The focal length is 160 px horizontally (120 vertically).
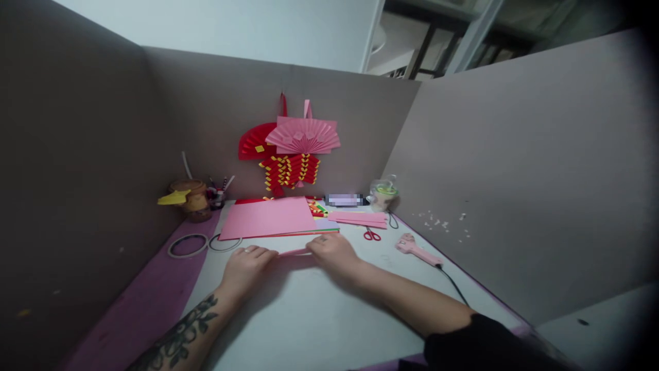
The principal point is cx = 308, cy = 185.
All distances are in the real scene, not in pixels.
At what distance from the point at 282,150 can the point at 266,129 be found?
0.097 meters

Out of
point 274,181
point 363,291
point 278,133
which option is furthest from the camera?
point 274,181

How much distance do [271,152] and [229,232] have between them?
359 mm

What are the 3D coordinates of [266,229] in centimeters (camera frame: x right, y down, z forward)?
(-13.5, 18.6, 51.5)

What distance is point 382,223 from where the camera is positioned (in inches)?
23.78

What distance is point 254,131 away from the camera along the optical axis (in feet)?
1.604

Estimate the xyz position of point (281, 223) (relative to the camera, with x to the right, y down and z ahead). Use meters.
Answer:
(-0.092, 0.167, 0.545)

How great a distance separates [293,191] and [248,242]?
347mm

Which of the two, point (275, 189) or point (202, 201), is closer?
point (202, 201)

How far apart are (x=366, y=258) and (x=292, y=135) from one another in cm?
52.9

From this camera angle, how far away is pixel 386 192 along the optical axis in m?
0.630

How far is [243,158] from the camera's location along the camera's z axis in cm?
52.4

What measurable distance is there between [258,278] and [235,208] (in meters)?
0.374

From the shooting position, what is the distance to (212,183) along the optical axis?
24.71 inches

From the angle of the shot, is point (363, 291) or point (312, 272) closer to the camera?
point (363, 291)

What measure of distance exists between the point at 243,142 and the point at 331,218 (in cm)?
45.3

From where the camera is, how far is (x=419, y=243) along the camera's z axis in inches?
19.98

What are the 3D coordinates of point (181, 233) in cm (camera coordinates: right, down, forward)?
(-37.3, 18.7, 47.7)

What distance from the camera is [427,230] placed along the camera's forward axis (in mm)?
522

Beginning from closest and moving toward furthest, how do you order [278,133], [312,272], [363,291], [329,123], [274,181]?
[363,291]
[312,272]
[278,133]
[329,123]
[274,181]

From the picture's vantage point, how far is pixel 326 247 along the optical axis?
1.031ft

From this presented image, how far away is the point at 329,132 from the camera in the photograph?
56.4cm
